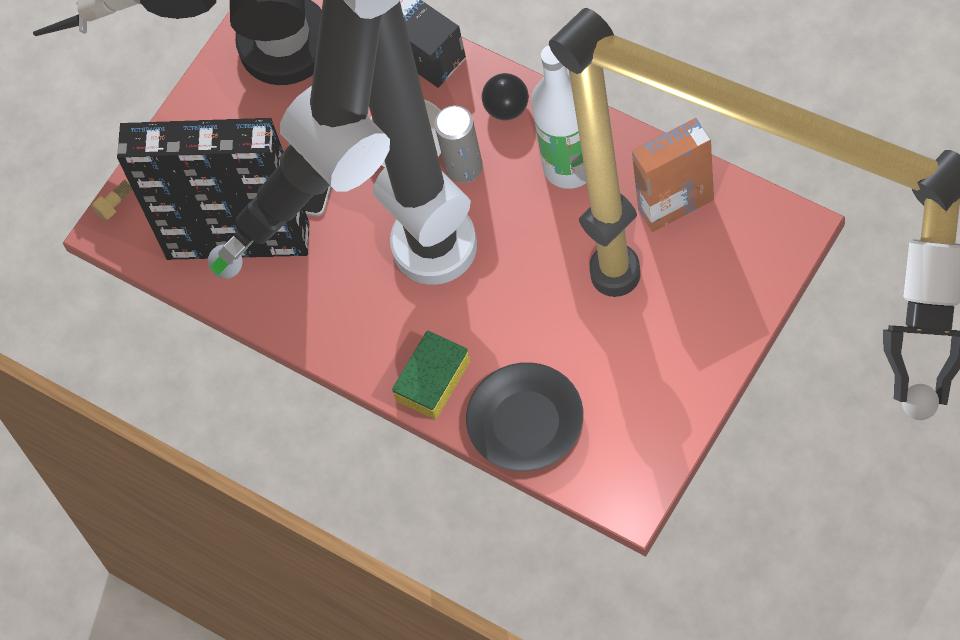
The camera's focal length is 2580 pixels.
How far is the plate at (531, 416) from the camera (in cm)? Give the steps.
Physical span ≈ 15.7 cm
Edge pixels: (466, 416), (583, 416)
Span in the image = 583 - 466 = 117 px
Distance = focal length · physical span / span in the image = 2580 · 15.7 / 117 = 346.2 cm
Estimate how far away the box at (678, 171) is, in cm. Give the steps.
Physical span ≈ 11.4 cm
Edge pixels: (637, 193), (711, 155)
Span in the image = √((711 - 637)² + (193 - 155)²) = 83 px
Distance = focal length · physical span / span in the image = 2580 · 11.4 / 83 = 354.4 cm
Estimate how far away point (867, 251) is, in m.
4.46
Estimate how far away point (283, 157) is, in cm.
307.2
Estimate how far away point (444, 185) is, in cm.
341.1
